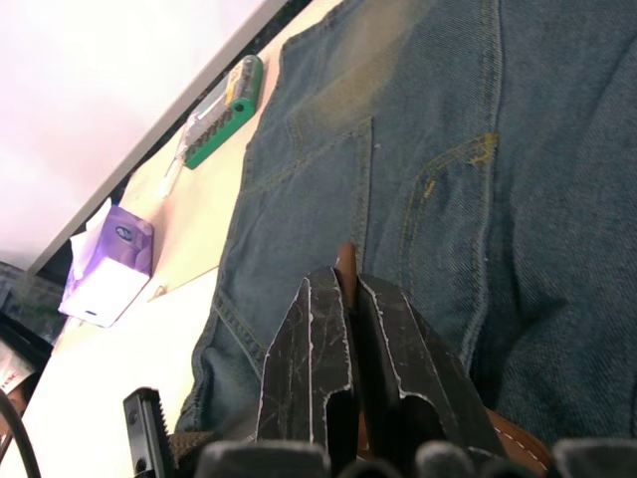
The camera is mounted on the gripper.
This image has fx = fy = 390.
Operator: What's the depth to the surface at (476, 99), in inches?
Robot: 8.3 in
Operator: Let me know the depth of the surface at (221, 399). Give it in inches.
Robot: 9.8 in
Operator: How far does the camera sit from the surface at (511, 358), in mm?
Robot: 138 mm
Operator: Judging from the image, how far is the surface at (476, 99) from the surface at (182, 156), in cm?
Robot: 48.7 cm
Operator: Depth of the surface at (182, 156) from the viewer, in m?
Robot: 0.595 m
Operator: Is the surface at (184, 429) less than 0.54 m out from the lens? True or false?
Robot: true
